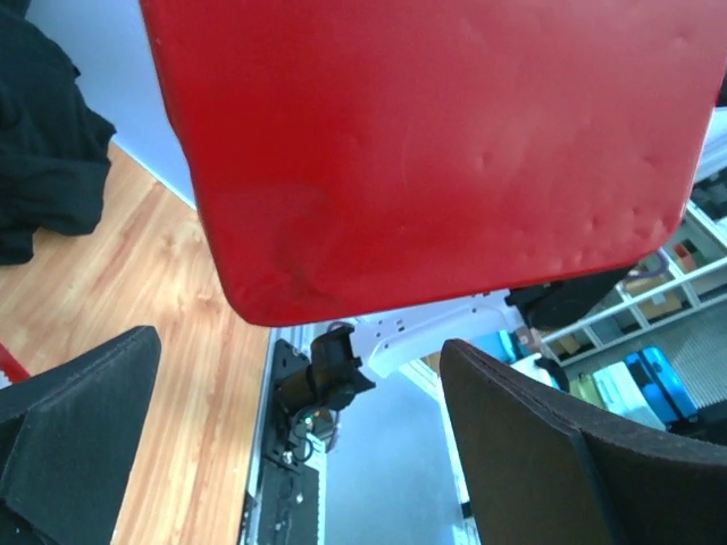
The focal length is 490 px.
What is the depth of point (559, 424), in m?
0.080
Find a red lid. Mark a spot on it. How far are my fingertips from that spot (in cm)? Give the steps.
Where the fingertips would meet: pixel (297, 338), depth ≈ 14.9 cm
Red lid: pixel (442, 147), depth ≈ 15.5 cm
Forward = object depth - fingertip depth = 15.5 - 14.9 = 0.6 cm
Right of the fingertips ≈ 4.6 cm
Down from the fingertips ≈ -6.0 cm
Straight-line distance = sqrt(forward^2 + right^2 + down^2) = sqrt(0.6^2 + 4.6^2 + (-6.0)^2) = 7.6 cm
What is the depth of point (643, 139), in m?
0.167
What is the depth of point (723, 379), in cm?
298.6
